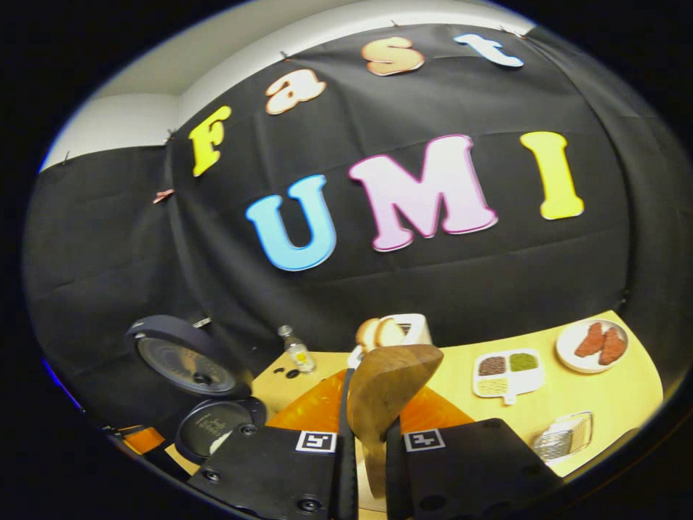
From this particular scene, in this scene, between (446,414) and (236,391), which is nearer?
(446,414)

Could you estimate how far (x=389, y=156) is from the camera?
23.14 inches

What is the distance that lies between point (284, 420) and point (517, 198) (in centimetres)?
72.2

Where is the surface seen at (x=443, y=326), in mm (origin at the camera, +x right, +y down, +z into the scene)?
(302, 240, 663)

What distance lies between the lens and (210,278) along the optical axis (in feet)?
3.09

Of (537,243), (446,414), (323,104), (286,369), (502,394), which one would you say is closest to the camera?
(446,414)

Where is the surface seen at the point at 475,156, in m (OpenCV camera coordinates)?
(0.351, -0.334, 0.516)

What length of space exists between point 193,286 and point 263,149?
2.644 feet

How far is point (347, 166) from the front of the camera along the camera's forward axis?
64.4 cm

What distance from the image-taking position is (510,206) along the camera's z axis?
52.1 cm

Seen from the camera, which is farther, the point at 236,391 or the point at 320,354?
the point at 320,354

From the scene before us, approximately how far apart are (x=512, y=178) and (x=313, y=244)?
2.129 feet

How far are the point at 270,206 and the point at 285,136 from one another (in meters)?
0.28

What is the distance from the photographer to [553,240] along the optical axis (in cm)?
49.1

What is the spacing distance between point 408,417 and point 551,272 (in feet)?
2.44

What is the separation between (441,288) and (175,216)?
122.5cm

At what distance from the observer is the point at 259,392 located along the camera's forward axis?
2.053 feet

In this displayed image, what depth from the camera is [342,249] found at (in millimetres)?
709

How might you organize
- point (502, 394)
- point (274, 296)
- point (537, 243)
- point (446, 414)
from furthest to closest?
point (274, 296)
point (537, 243)
point (502, 394)
point (446, 414)

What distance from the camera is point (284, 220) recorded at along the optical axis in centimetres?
75.6

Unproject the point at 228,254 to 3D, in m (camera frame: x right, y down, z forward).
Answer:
(-0.485, -0.029, 0.872)

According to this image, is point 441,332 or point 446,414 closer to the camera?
point 446,414

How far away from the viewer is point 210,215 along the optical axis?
85.5cm
